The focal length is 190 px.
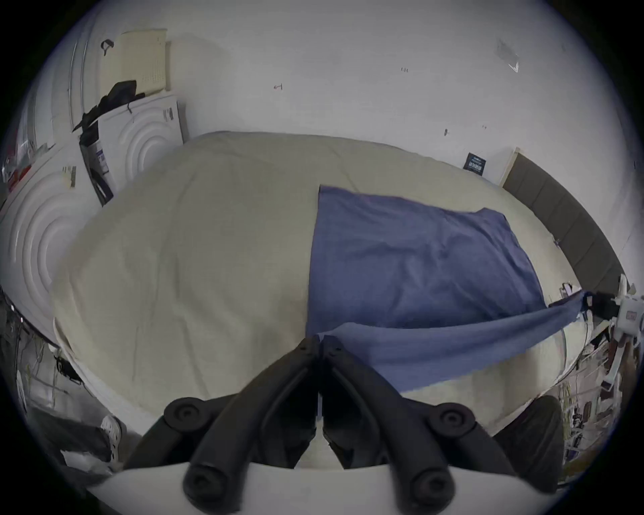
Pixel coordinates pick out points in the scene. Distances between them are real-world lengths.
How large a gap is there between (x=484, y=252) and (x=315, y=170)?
0.49m

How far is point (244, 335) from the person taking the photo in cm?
20.4

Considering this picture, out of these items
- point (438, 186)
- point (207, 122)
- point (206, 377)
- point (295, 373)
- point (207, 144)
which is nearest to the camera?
point (295, 373)

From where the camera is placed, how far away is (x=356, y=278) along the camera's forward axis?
0.27 m

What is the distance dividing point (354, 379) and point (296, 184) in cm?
43.8

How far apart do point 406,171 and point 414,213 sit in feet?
1.07

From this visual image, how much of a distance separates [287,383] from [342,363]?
27mm

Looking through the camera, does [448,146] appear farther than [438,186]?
Yes

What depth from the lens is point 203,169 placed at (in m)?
0.48

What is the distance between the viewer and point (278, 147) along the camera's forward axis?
2.075 feet

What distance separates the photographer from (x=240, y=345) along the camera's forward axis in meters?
0.20

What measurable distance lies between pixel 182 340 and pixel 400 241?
37.2 cm

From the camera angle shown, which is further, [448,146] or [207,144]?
[448,146]

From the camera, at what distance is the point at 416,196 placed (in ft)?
1.54

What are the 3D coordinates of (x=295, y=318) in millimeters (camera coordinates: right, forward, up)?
(-33, 227, -74)

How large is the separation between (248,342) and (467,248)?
17.39 inches

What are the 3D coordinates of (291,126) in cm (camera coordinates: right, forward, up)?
(-17.0, 89.4, 74.0)

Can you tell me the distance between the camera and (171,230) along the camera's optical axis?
0.30m

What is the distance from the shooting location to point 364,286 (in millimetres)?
267

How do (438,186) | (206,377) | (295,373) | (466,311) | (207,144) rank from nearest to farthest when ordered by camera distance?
(295,373) < (206,377) < (466,311) < (438,186) < (207,144)

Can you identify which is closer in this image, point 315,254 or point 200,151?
point 315,254

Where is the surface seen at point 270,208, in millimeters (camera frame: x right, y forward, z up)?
(-103, 362, 99)

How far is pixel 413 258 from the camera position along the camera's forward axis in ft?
0.99
